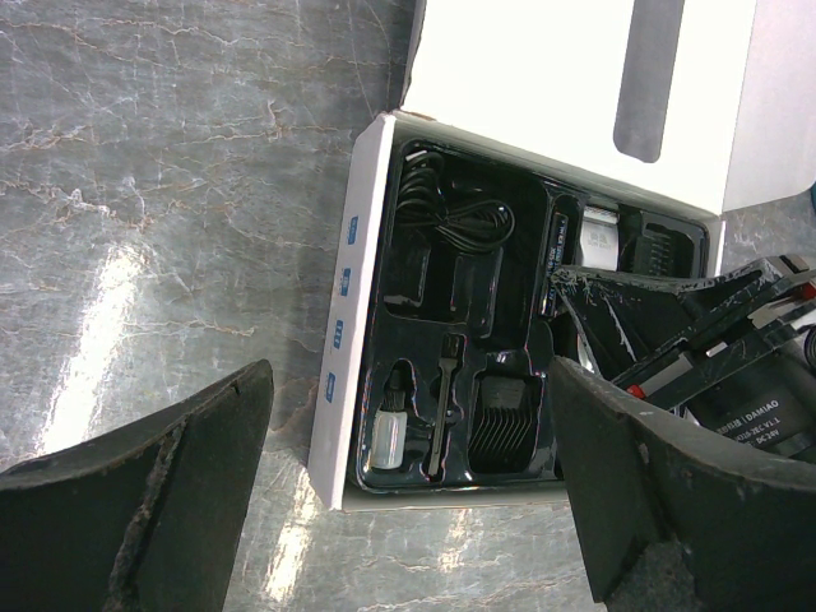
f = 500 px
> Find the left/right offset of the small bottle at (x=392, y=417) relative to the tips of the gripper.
Left 1.1 cm
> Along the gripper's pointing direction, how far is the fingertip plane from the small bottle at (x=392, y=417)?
4.7 cm
